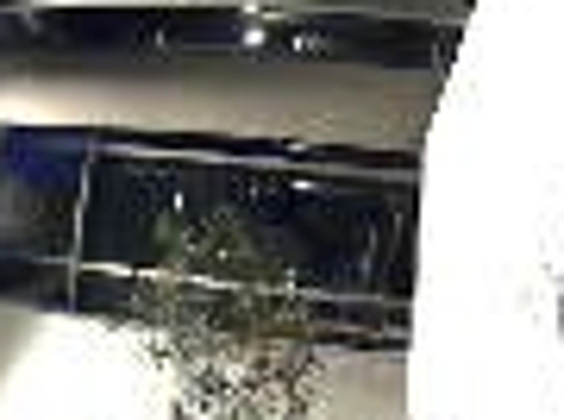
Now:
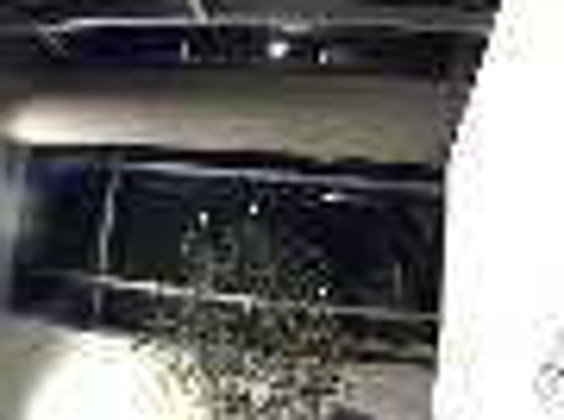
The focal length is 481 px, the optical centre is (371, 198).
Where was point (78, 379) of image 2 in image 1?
[51, 362]
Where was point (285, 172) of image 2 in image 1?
[260, 157]
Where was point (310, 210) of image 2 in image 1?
[284, 195]
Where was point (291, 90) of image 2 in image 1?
[268, 75]
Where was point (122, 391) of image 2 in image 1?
[95, 374]
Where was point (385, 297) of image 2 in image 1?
[358, 283]
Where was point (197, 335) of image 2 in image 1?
[171, 317]
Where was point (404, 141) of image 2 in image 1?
[378, 128]
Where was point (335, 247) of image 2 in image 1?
[308, 232]
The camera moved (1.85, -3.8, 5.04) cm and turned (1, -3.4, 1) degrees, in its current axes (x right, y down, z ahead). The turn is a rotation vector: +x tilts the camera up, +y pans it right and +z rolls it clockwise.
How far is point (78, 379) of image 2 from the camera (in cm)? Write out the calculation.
In image 1: (51, 362)
Lens distortion: too large to triangulate
Depth by eye ≈ 321.2 cm
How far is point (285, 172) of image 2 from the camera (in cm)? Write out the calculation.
In image 1: (260, 157)
Lens distortion: small
Corrected for the turn = (260, 157) rotated by (-1, 3.4, -1) degrees = (289, 168)
Shift in x = 289 − 285 = 4 px, too small to triangulate
Depth by eye ≈ 372.7 cm
